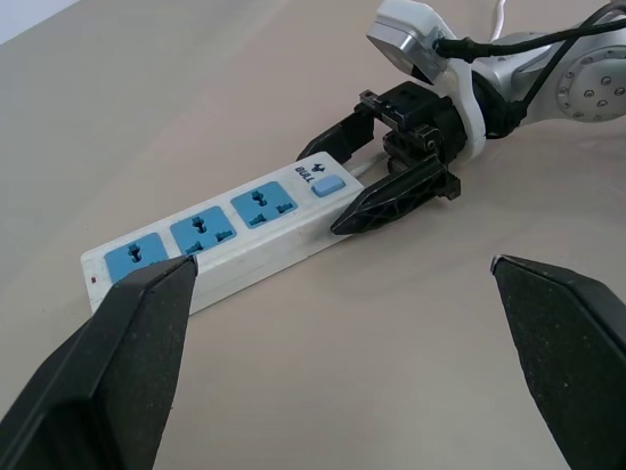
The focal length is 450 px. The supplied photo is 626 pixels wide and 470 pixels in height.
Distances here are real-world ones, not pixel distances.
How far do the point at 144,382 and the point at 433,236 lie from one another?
26.3 cm

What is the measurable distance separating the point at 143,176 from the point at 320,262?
0.19m

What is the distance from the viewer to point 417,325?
0.26 m

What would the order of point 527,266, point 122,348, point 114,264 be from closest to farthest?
point 122,348 < point 527,266 < point 114,264

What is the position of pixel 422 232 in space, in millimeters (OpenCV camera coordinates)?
(75, -2, 313)

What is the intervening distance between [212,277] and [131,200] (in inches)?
5.60

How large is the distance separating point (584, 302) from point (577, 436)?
22mm

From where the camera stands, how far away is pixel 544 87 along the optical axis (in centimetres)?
30.4

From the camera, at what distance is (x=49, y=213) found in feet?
1.20

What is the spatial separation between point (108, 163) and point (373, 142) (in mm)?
240

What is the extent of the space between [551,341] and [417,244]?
226 millimetres

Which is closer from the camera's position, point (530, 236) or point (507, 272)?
point (507, 272)

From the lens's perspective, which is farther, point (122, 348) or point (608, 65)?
point (608, 65)

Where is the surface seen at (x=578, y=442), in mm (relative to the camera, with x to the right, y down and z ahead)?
(44, 34, 74)

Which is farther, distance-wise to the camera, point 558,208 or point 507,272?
point 558,208

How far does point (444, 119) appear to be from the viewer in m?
0.29

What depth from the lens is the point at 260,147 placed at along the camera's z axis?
0.40 metres

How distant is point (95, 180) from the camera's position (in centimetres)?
39.2

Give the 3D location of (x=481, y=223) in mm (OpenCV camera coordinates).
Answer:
(117, -8, 315)

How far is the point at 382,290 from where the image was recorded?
0.924 ft

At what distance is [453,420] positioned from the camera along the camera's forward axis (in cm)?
22.4

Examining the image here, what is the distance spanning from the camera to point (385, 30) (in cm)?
26.8

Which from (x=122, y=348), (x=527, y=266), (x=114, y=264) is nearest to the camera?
(x=122, y=348)
